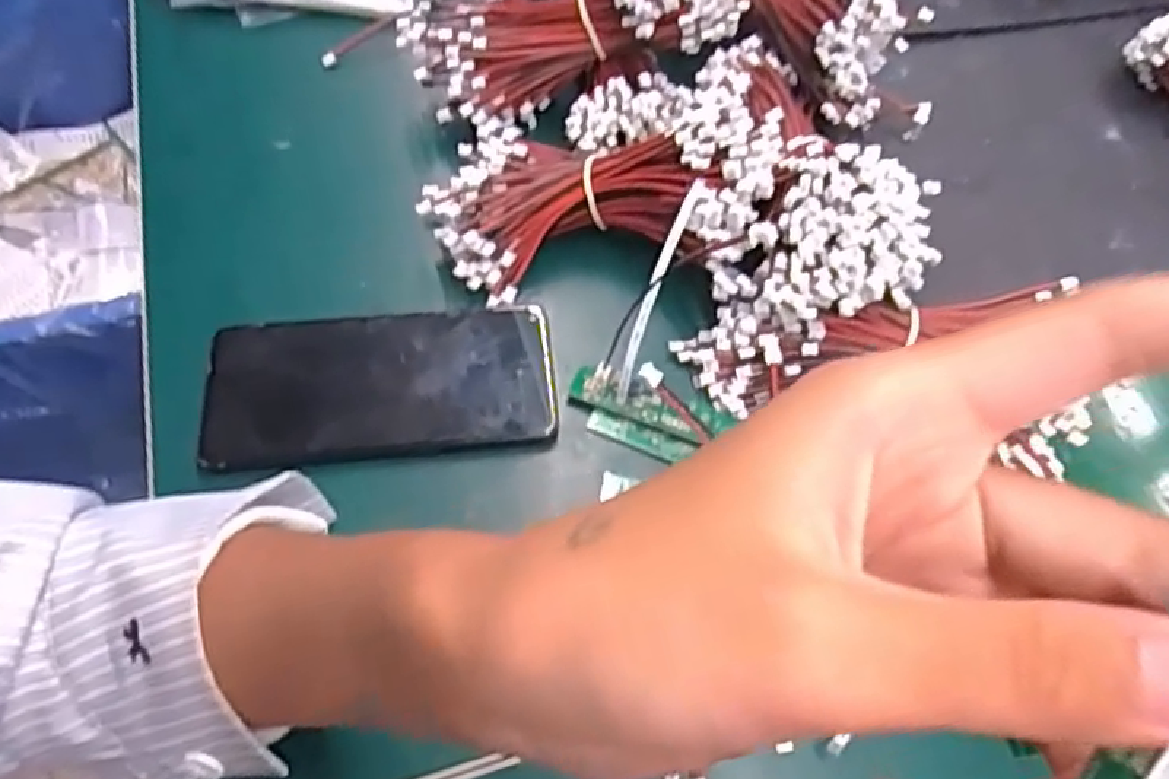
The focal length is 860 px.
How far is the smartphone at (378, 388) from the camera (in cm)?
40.2
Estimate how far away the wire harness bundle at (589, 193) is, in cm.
43.5
